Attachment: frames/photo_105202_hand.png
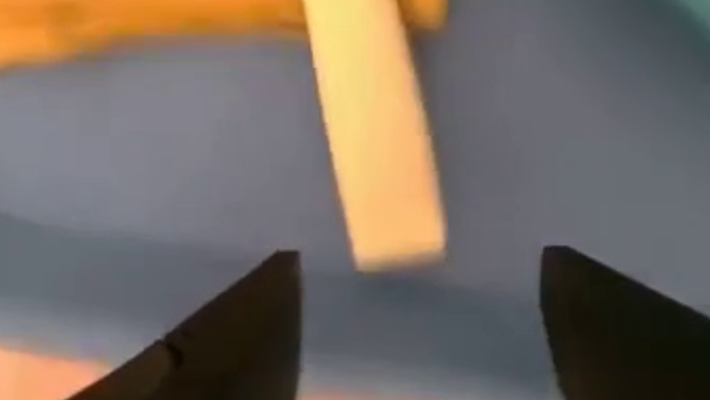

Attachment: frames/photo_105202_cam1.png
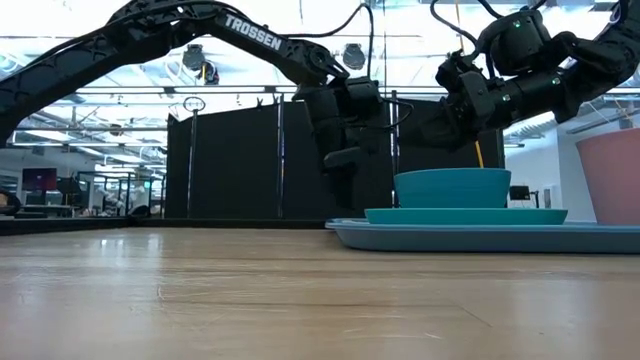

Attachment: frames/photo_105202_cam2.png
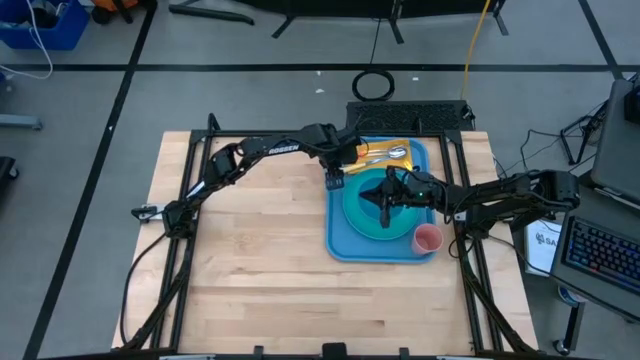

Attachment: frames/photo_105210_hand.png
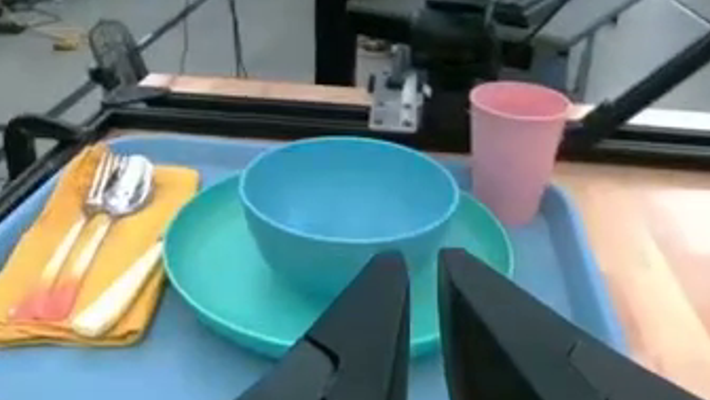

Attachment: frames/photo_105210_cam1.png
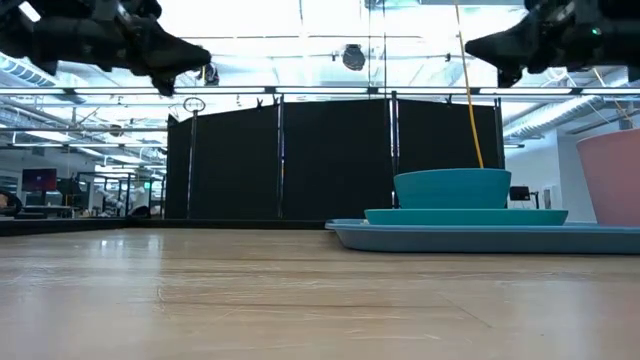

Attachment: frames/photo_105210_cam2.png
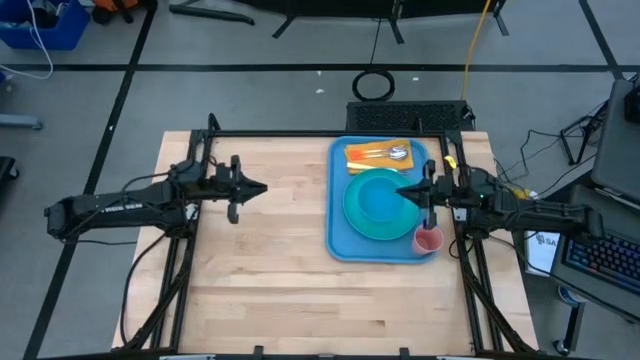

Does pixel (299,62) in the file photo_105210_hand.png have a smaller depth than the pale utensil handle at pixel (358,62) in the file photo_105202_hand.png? no
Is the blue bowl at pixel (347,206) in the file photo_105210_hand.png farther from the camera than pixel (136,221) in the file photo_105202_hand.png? yes
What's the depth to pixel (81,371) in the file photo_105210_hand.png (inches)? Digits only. 16.4
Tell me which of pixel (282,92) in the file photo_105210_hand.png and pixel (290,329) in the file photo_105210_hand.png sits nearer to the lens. pixel (290,329) in the file photo_105210_hand.png
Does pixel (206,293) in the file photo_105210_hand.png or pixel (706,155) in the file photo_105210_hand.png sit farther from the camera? pixel (706,155) in the file photo_105210_hand.png
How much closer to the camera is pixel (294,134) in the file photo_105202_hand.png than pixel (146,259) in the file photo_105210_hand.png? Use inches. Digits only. 13.7
